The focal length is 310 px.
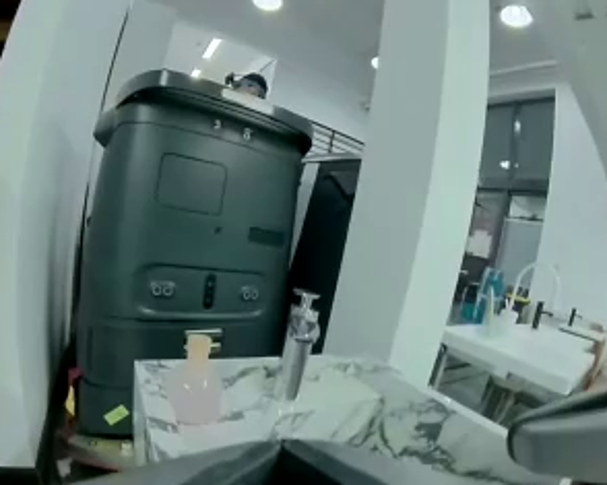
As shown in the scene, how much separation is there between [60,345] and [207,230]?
0.76 metres

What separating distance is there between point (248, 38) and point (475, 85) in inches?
213.75

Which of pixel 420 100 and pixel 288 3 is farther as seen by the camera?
pixel 288 3

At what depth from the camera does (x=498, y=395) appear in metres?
1.39

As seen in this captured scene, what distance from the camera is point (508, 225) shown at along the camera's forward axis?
5.72 m

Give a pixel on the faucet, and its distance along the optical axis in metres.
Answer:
(296,343), 0.426 metres

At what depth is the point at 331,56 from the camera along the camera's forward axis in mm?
5791

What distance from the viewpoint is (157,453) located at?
214 millimetres

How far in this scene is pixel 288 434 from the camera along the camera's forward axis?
0.40 m

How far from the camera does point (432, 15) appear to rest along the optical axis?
2.279 feet

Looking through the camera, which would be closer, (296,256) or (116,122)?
(116,122)

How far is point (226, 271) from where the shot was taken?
2.452ft

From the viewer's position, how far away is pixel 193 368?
34.6 centimetres

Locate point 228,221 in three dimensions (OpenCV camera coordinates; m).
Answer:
(-0.181, -0.052, 0.741)

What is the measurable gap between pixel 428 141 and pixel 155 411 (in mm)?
718

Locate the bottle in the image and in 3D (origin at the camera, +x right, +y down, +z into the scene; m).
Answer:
(201, 378), at (-0.126, 0.168, 0.348)

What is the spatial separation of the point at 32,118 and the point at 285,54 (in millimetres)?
5902

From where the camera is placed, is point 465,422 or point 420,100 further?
point 420,100

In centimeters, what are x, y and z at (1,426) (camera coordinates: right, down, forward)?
(-61.7, 35.4, 39.7)
